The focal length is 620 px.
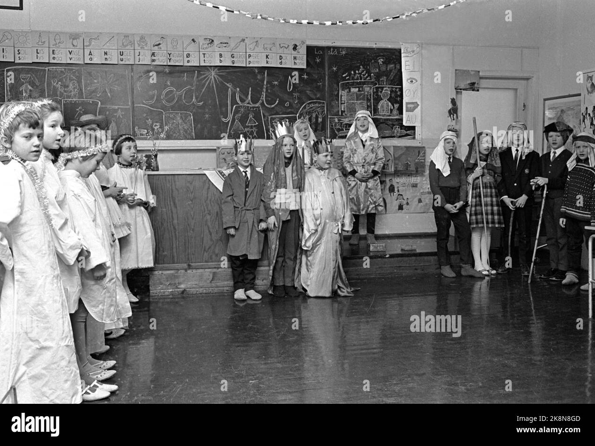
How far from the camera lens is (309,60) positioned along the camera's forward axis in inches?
310

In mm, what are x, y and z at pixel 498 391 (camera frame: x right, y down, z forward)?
(1082, 906, 3351)

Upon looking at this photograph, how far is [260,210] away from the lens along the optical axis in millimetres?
6054

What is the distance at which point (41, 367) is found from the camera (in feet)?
9.08

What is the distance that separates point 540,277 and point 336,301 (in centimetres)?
244

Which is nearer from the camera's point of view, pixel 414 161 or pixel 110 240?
pixel 110 240

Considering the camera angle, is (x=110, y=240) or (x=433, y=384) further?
(x=110, y=240)

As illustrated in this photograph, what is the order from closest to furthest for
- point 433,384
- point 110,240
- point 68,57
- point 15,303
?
point 15,303
point 433,384
point 110,240
point 68,57

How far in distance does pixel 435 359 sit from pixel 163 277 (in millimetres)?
3145

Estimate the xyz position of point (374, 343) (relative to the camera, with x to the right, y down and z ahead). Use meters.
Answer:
(0.53, 0.84, 4.33)

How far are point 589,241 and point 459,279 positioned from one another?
6.65ft

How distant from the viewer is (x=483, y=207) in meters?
6.96

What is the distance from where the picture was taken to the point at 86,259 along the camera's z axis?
3.34 m

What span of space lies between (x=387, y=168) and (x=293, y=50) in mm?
1925

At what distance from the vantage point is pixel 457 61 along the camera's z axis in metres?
8.36

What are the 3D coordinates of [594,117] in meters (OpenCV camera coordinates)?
(3.46, -1.23, 7.26)

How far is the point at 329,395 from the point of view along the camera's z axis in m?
3.33

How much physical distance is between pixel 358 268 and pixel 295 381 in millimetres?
3505

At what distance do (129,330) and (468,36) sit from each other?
6.07 metres

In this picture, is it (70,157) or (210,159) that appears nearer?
(70,157)

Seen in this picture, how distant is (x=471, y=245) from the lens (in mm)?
7083

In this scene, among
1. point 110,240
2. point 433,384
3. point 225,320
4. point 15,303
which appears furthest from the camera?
point 225,320

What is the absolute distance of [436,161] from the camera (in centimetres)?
710
